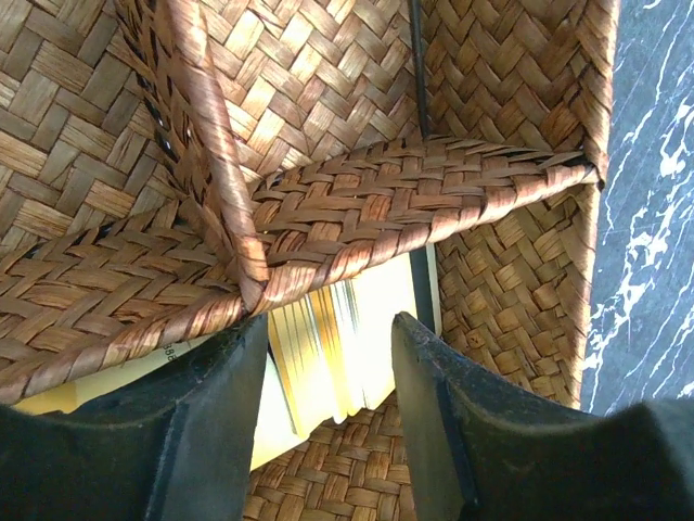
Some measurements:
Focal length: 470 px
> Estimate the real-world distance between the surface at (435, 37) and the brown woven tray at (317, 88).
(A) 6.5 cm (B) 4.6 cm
(B)
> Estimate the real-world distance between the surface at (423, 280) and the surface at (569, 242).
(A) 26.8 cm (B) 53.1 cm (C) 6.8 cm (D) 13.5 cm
(C)
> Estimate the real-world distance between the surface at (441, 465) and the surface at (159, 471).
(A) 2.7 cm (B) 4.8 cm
(B)
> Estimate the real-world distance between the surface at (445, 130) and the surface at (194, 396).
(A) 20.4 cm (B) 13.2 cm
(B)
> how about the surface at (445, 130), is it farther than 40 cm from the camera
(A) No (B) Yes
(A)
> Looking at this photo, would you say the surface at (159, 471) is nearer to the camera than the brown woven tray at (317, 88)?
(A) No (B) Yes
(B)
